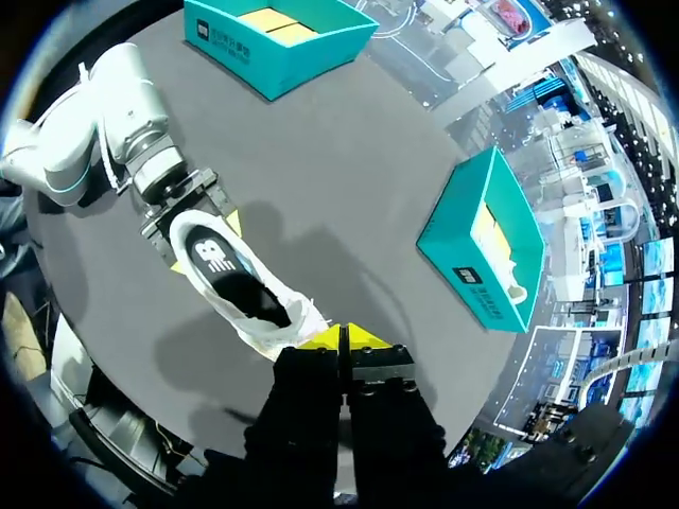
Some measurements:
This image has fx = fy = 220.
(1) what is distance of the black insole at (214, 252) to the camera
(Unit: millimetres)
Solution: I'd estimate 267 millimetres.
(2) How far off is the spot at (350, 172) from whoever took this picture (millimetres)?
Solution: The camera is 407 millimetres from the spot at (350, 172).
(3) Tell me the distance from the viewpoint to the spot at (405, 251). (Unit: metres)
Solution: It's 0.434 metres away.
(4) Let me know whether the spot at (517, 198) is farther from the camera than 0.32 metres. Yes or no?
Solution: Yes
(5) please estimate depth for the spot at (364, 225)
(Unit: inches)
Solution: Maybe 15.9 inches.
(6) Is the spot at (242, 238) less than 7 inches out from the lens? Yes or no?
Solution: No
